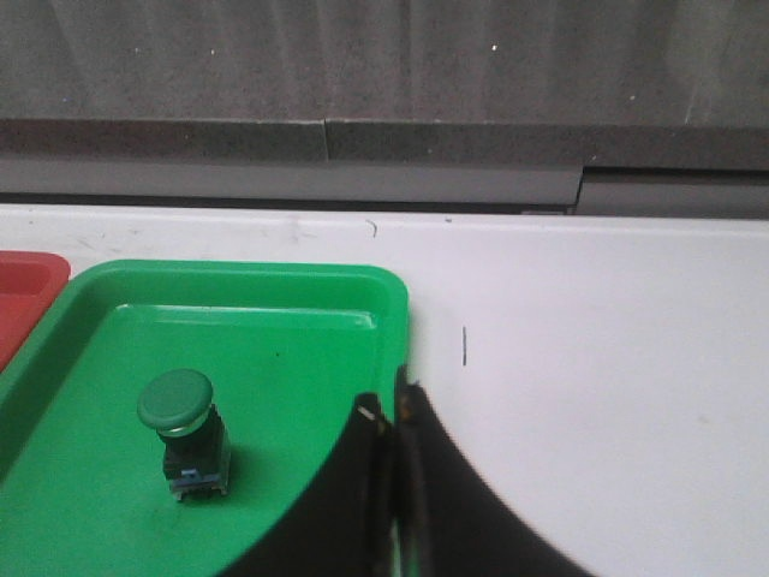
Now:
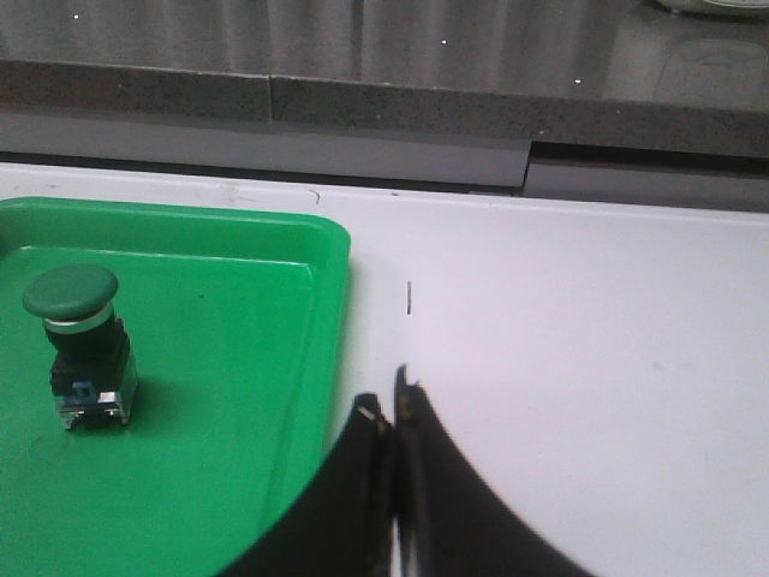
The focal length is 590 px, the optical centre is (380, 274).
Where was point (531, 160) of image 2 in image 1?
[584, 179]
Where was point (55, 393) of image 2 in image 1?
[168, 478]
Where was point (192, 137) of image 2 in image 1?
[255, 175]
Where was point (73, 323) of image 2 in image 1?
[180, 429]
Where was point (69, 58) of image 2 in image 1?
[138, 113]
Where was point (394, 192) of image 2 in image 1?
[448, 218]
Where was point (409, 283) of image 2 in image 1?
[464, 329]
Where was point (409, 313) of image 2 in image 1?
[464, 364]
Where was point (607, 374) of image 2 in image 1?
[655, 428]
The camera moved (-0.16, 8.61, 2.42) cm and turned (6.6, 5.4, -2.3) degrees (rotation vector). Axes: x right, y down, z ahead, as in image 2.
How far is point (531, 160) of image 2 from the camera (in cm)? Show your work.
In image 1: (584, 179)
Lens distortion: small
Corrected for the turn = (584, 179) rotated by (-6.6, -5.4, 2.3) degrees = (524, 256)
Disparity in y = 256 − 160 = 96 px
Pixels from centre = 256 − 274 = -18 px
Depth = (focal length × move down − pixels from centre × move ahead) / disparity = (590 × 8.61 − (-18) × 2.42) / 96 = (5079.9 − (-43.56)) / 96 = 5123.46 / 96 = 53.4 cm
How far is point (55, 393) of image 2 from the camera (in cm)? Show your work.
In image 1: (168, 478)
Lens distortion: small
Corrected for the turn = (168, 478) rotated by (-6.6, -5.4, 2.3) degrees = (80, 557)
Disparity in y = 557 − 393 = 164 px
Pixels from centre = 557 − 274 = 283 px
Depth = (focal length × move down − pixels from centre × move ahead) / disparity = (590 × 8.61 − 283 × 2.42) / 164 = (5079.9 − 684.86) / 164 = 4395.04 / 164 = 26.8 cm
